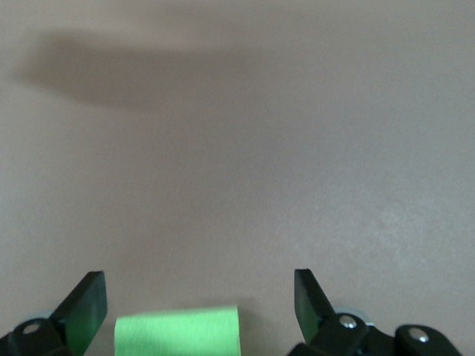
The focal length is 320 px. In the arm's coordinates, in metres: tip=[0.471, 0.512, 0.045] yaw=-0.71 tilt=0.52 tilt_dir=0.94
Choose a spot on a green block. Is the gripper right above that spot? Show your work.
Green block: pixel (195, 331)
Spot straight below the gripper: (209, 279)
Gap right in the image ~ 0.000 m
Gap up in the image ~ -0.024 m
Image right, in the arm's axes = (cos(yaw), sin(yaw)) = (cos(-0.71), sin(-0.71)) = (0.758, -0.652)
Image up, in the arm's axes = (-sin(yaw), cos(yaw)) = (0.652, 0.758)
Move = gap right * image right + gap up * image up = 0.000 * (0.758, -0.652) + (-0.024) * (0.652, 0.758) = (-0.016, -0.018) m
New position = tip + move = (0.471, 0.512) + (-0.016, -0.018) = (0.455, 0.494) m
Distance to move = sqrt((-0.016)**2 + (-0.018)**2) = 0.024 m
Lined up (within 0.02 m)? 0.024 >= 0.02, so no
